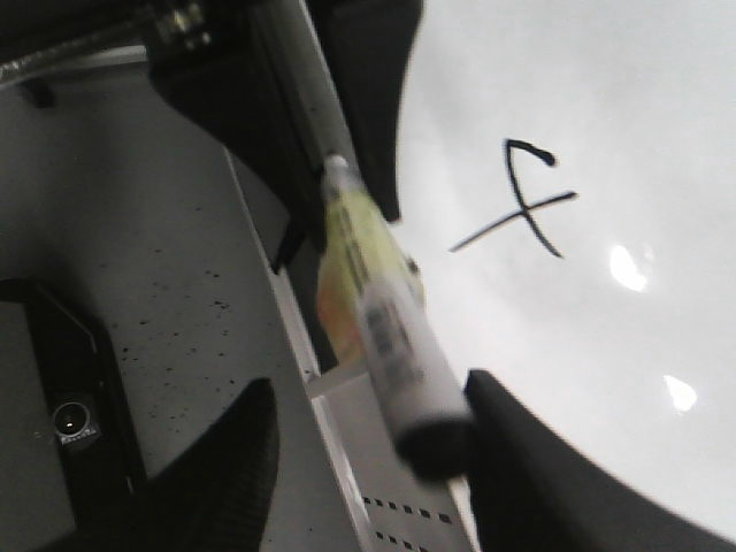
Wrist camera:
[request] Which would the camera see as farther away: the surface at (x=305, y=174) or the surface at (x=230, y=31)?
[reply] The surface at (x=305, y=174).
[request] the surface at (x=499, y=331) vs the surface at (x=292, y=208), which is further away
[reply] The surface at (x=499, y=331).
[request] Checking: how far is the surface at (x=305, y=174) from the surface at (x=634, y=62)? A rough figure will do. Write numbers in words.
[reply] Seven inches.
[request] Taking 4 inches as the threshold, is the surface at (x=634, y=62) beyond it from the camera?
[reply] Yes.
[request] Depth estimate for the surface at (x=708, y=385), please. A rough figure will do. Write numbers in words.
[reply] Nine inches.
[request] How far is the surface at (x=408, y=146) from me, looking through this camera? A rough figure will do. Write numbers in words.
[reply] Twelve inches.
